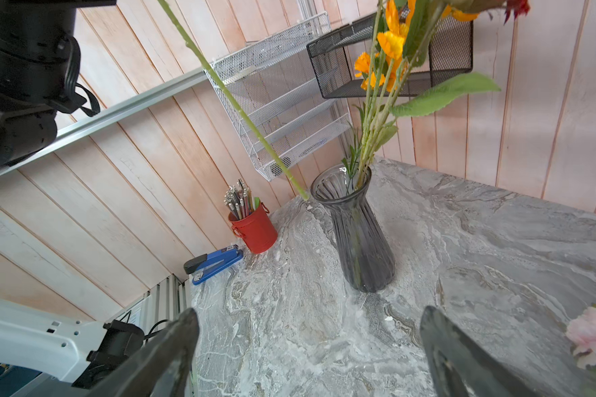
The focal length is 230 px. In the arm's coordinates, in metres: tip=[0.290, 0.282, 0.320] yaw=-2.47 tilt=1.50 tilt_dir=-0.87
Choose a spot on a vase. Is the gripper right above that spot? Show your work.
Vase: at (358, 237)
Spot straight below the gripper: below the image
Gap right in the image ≈ 0.014 m
Gap up in the image ≈ 0.223 m
Image right, in the arm's axes = (cos(yaw), sin(yaw)) = (cos(-2.47), sin(-2.47)) = (-0.783, -0.622)
Image up, in the arm's axes = (-sin(yaw), cos(yaw)) = (0.622, -0.783)
Move = gap right × image right + gap up × image up = 0.014 × (-0.783, -0.622) + 0.223 × (0.622, -0.783) = (0.128, -0.183) m
Goal = tip + move = (0.290, 0.282) + (0.128, -0.183) = (0.418, 0.099) m
Distance to move = √(0.128² + (-0.183)²) = 0.223 m
Lined up (within 0.02 m)? 0.223 ≥ 0.02, so no
